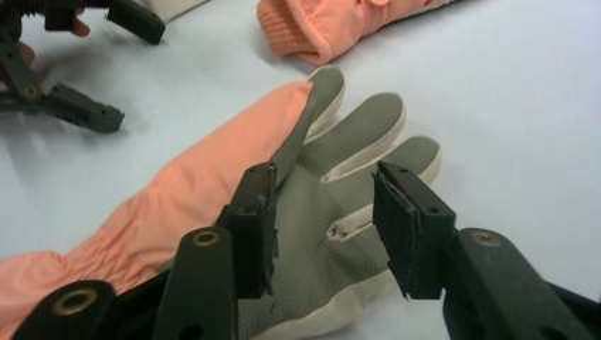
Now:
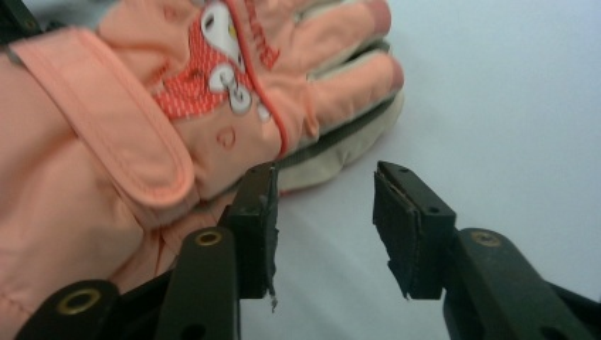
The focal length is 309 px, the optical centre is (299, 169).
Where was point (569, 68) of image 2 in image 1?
out of view
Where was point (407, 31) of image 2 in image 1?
[457, 106]
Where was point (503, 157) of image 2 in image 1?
hidden
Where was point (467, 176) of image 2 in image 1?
hidden
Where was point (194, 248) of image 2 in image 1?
on the gripper
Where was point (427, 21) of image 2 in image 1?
[482, 94]
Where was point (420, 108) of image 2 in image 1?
[468, 216]
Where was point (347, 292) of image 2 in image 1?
out of view
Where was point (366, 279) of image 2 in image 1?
out of view
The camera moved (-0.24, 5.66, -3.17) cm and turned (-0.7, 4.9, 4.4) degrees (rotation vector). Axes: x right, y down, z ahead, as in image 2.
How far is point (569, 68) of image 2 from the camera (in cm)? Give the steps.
Match in image 1: out of view, so can't triangulate
Estimated depth ≈ 21.0 cm
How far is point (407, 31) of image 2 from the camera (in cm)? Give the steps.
Match in image 1: (457, 106)
Lens distortion: small
Corrected for the turn = (457, 106) rotated by (0.7, -4.9, -4.4) degrees = (420, 94)
Shift in y = 94 − 31 = 63 px
Pixels from centre = 94 − 169 = -75 px
Depth = (focal length × move down − pixels from centre × move ahead) / shift = (309 × 5.66 − (-75) × (-3.17)) / 63 = (1748.94 − 237.75) / 63 = 1511.19 / 63 = 24.0 cm
